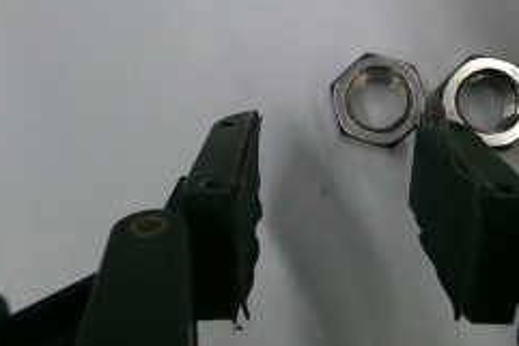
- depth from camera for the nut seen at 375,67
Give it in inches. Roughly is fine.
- 4 inches
